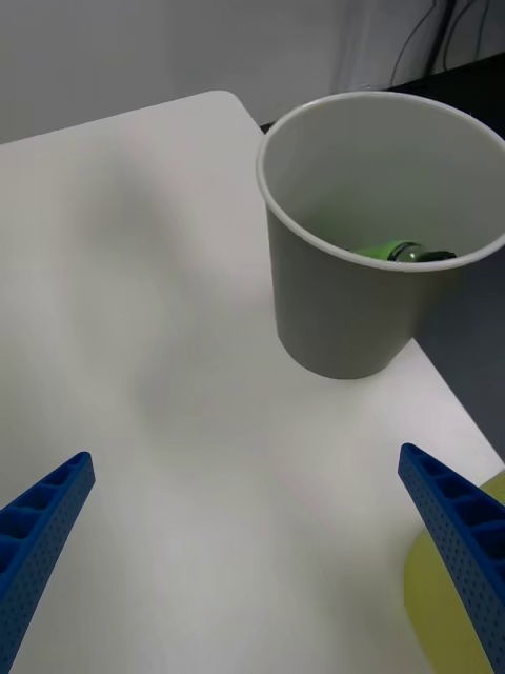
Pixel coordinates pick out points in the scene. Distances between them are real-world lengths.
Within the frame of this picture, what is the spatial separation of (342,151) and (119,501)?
1.370ft

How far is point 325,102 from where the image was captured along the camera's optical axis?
14.41 inches

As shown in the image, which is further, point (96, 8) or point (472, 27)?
point (472, 27)

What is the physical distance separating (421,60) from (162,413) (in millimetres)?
2367

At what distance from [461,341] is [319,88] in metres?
1.360

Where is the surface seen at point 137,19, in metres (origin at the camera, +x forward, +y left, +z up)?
(1.368, 0.372, 1.076)

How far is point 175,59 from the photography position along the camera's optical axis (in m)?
1.522

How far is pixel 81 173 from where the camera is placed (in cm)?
68.1

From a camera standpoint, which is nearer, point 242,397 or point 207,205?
point 242,397

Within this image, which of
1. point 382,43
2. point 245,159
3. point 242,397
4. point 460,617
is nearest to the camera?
point 460,617

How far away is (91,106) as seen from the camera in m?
1.525

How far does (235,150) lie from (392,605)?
67.2cm

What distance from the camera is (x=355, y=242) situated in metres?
0.502

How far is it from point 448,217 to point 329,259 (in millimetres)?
191

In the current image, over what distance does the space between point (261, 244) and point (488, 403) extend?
3.245ft

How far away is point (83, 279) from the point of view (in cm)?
56.5

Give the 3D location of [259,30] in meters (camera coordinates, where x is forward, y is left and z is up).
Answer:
(1.574, -0.043, 1.197)

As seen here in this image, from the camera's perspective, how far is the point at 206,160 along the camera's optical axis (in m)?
0.689

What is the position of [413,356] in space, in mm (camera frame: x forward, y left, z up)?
(497, -200, -19)

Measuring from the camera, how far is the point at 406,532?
39.9 cm

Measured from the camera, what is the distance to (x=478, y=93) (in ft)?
6.859

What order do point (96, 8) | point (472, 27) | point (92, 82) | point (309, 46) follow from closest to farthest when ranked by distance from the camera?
point (96, 8) < point (92, 82) < point (309, 46) < point (472, 27)

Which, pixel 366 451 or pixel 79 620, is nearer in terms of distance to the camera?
pixel 79 620
